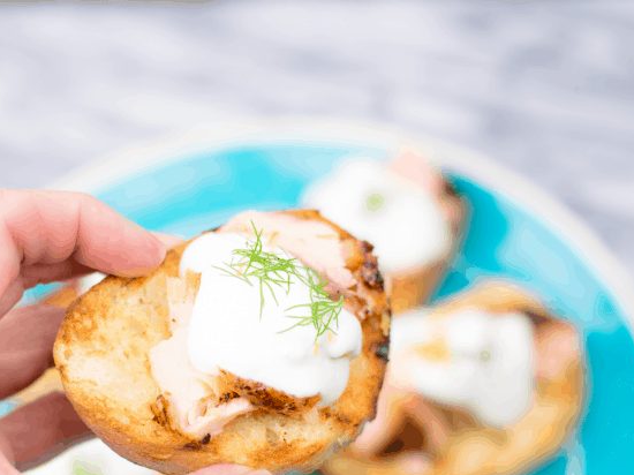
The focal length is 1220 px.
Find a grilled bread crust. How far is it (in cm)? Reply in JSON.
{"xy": [250, 436], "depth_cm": 26.1}
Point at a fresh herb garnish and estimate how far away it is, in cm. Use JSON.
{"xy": [282, 279], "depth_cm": 25.5}
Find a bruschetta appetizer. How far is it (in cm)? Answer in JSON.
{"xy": [469, 398], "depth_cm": 32.8}
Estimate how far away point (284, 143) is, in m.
0.370
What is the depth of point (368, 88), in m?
0.395
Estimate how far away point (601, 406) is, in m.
0.334
